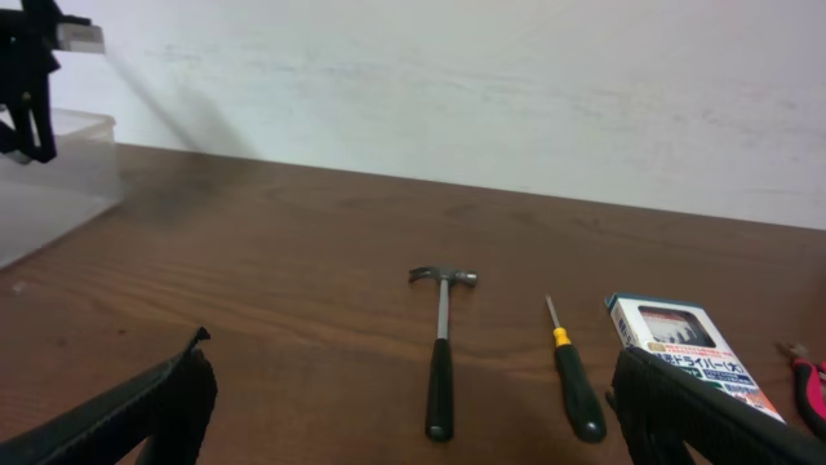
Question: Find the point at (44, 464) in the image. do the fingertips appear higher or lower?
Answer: In the image, the fingertips appear higher than the point at (44, 464).

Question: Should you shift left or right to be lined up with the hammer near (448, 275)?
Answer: Confirmed: right.

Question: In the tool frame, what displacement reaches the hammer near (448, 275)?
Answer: Shift 36 mm right, 139 mm down and 283 mm forward.

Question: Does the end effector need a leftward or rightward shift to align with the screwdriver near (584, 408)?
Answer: The screwdriver near (584, 408)? right.

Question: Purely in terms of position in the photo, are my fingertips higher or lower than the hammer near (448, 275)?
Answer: The fingertips are lower in the photo.

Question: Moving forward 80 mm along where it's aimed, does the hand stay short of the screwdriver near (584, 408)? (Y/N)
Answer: Y

